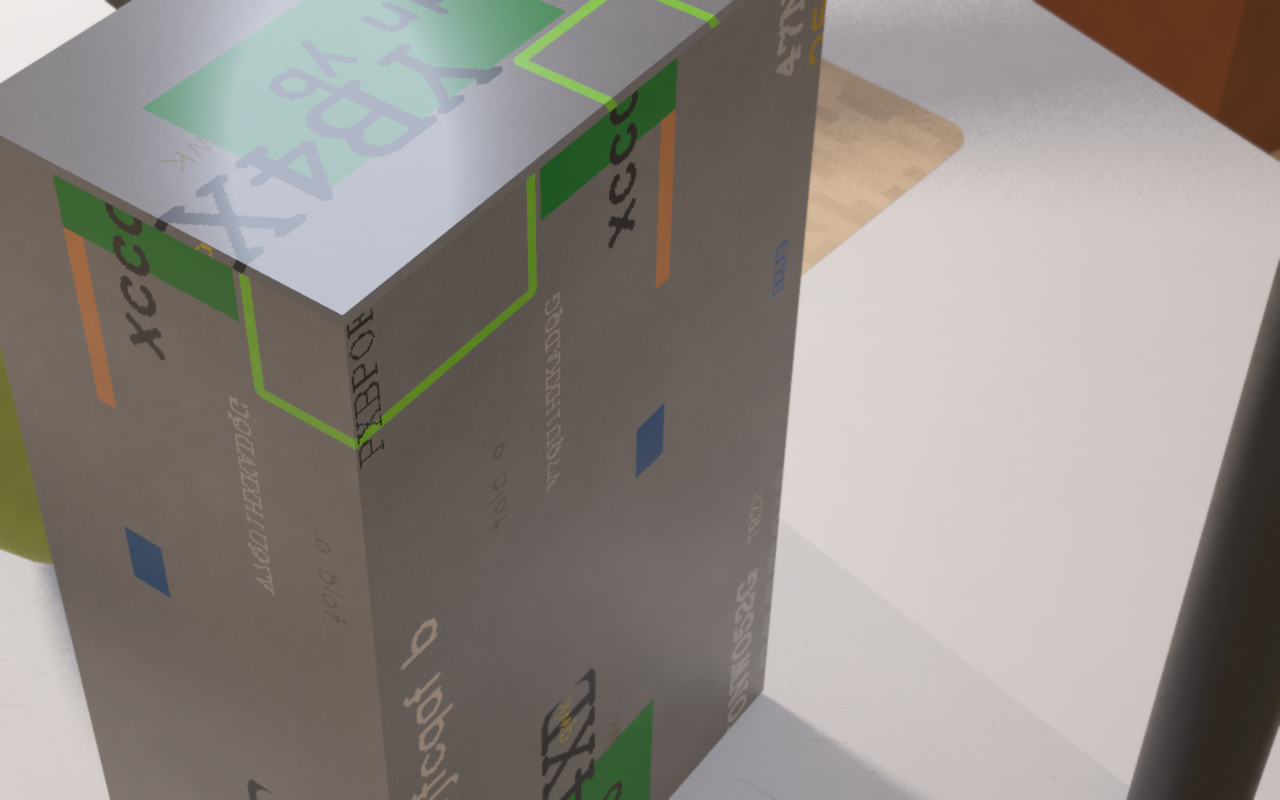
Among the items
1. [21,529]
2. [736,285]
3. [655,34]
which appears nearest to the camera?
[655,34]

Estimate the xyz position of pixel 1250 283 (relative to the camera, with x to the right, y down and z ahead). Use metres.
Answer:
(0.252, -0.048, 0.929)

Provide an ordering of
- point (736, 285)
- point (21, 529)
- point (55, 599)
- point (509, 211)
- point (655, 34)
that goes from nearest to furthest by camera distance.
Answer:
point (509, 211) < point (655, 34) < point (736, 285) < point (21, 529) < point (55, 599)

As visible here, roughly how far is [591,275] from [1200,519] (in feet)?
1.94

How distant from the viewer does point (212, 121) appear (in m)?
0.26

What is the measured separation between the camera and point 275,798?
320mm

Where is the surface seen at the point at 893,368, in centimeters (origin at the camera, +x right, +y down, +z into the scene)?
(10.0, -1.2, 88.7)

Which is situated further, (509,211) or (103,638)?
(103,638)

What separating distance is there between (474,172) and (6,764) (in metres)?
0.19

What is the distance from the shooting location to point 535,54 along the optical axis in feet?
0.90

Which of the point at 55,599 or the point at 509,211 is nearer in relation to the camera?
the point at 509,211

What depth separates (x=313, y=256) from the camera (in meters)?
0.25

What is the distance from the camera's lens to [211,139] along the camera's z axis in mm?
262

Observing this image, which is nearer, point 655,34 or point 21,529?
point 655,34

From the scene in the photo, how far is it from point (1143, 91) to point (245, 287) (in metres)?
0.83

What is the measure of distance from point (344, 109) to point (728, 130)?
0.06m

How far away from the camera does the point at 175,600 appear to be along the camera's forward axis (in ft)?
0.99

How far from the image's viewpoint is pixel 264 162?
0.26 metres

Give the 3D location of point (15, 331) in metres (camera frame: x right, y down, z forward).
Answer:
(-0.079, -0.009, 0.286)

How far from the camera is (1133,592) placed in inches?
31.66

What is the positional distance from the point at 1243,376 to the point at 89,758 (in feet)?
1.97

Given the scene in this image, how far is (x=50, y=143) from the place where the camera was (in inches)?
10.27

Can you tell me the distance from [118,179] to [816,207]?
717 mm
